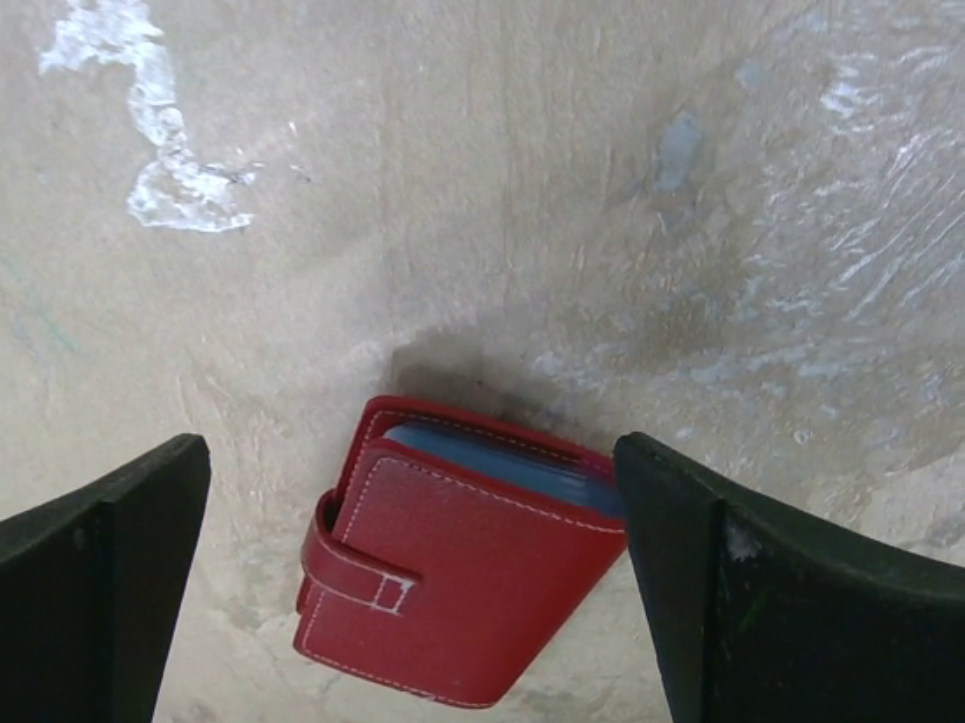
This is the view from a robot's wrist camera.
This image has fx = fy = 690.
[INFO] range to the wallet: 0.172 metres
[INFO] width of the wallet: 0.077 metres
